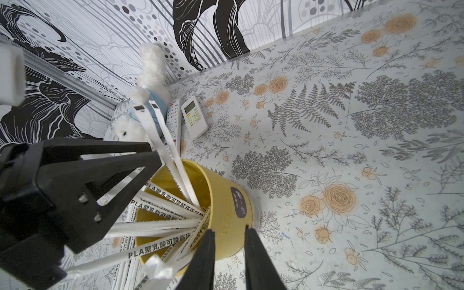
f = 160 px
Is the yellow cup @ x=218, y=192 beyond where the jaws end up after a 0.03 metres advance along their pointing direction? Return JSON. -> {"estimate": true}
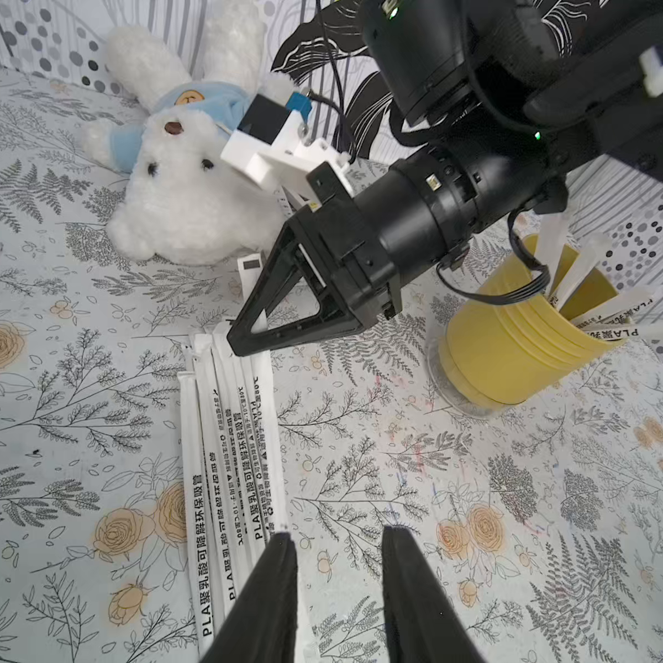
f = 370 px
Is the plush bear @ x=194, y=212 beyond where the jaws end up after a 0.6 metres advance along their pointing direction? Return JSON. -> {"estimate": false}
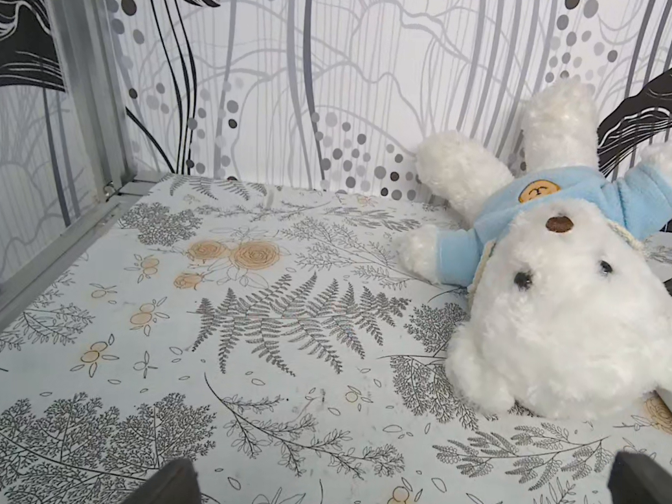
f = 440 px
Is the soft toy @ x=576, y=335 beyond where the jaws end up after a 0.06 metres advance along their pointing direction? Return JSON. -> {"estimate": true}
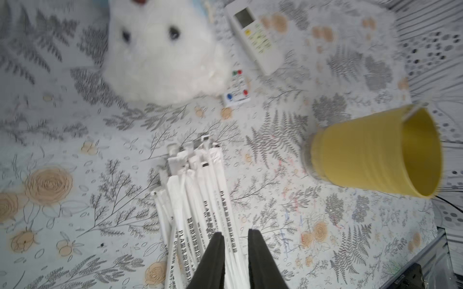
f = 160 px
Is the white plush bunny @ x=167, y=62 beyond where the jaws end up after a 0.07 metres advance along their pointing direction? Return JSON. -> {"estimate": true}
